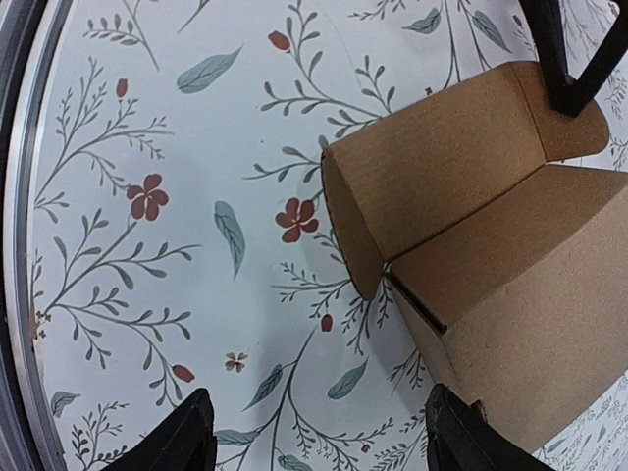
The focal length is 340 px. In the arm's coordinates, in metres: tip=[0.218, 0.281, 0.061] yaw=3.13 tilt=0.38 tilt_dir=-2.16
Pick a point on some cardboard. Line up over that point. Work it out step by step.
Cardboard: pixel (502, 242)
Spot straight below the gripper: (293, 338)
Gap right in the image ≈ 0.069 m
Gap up in the image ≈ 0.046 m
Image right, in the arm's axes = (cos(yaw), sin(yaw)) = (cos(3.13), sin(3.13)) = (-1.000, 0.012)
Image up, in the arm's axes = (-sin(yaw), cos(yaw)) = (-0.012, -1.000)
Move = gap right * image right + gap up * image up = 0.069 * (-1.000, 0.012) + 0.046 * (-0.012, -1.000) = (-0.070, -0.045) m
Target = tip + move = (0.218, 0.281) + (-0.070, -0.045) = (0.148, 0.236) m
Length of the move = sqrt((-0.070)^2 + (-0.045)^2) = 0.083 m
Already lined up (within 0.02 m)? 0.083 >= 0.02, so no
